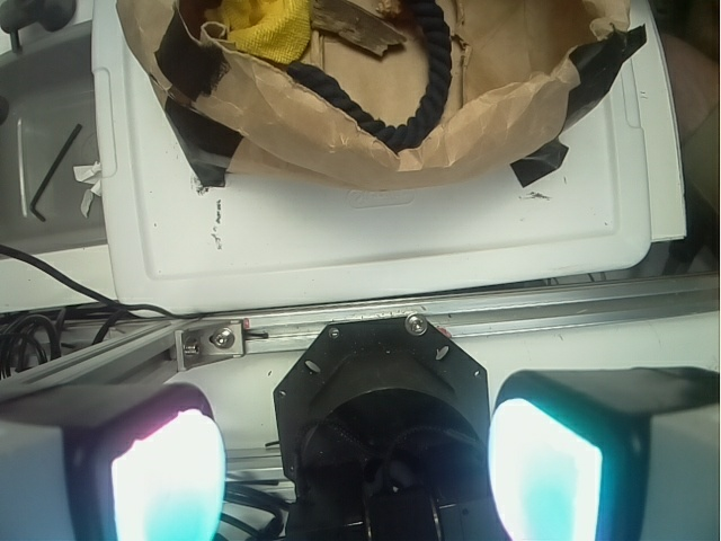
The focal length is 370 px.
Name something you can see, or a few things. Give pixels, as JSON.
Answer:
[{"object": "cloth", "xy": [267, 26]}, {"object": "metal rail", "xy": [451, 321]}, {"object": "white tray", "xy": [383, 230]}, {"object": "bin", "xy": [361, 147]}]

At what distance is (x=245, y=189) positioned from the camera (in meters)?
0.27
